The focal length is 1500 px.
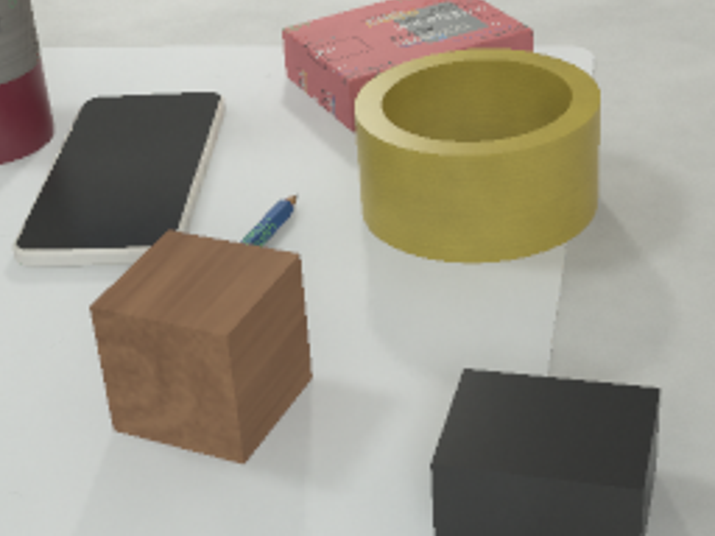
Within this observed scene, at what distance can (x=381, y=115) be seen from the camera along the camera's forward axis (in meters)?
0.61

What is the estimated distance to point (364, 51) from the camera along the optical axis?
2.356 ft

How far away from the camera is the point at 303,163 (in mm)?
685

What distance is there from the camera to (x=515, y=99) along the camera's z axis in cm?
65.5

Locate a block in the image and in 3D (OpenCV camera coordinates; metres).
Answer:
(205, 344), at (-0.049, 0.025, 0.481)

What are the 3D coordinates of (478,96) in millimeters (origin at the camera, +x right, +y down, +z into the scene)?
(51, -74, 659)

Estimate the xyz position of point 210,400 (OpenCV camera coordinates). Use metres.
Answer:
(-0.049, 0.044, 0.493)

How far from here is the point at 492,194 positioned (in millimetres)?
586

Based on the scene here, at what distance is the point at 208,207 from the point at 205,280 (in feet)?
0.51

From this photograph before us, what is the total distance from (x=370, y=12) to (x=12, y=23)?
182 millimetres

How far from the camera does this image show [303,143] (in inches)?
27.62

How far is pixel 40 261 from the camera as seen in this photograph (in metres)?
0.62

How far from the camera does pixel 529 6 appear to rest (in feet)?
2.69
